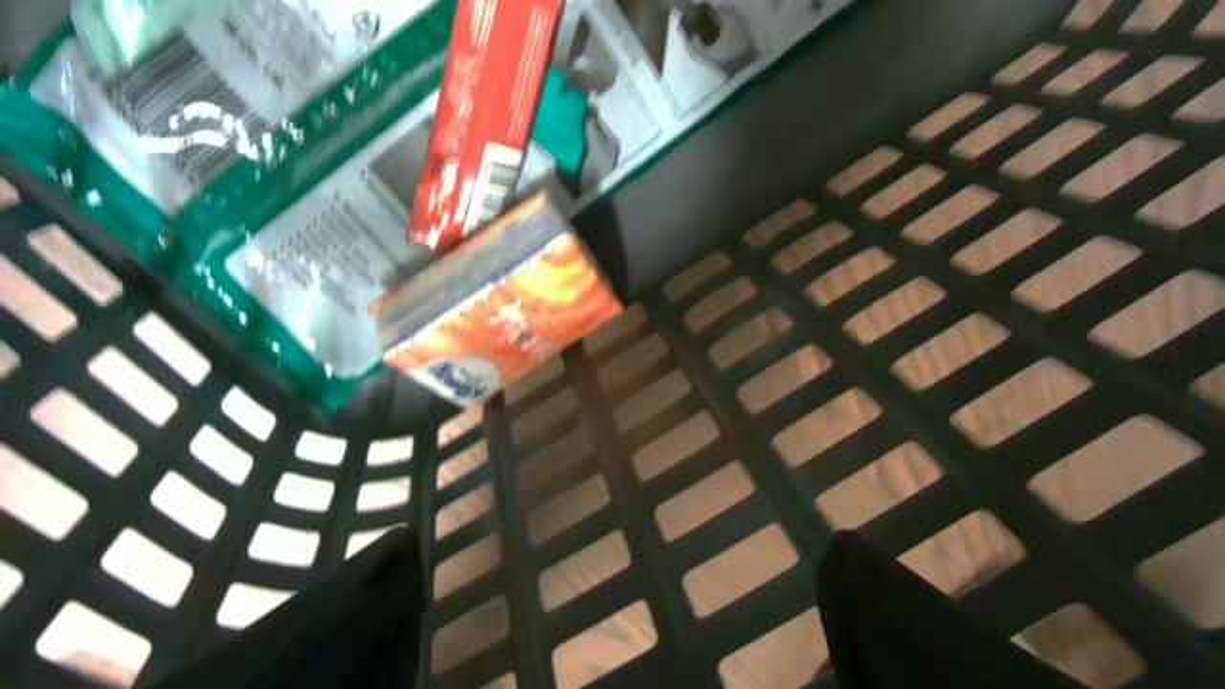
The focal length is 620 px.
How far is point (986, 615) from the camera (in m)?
0.11
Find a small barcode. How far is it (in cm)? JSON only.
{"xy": [173, 83], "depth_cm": 18.4}
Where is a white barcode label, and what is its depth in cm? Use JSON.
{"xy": [504, 159], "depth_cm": 20.7}
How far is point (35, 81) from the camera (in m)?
0.18
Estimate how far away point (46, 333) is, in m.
0.17
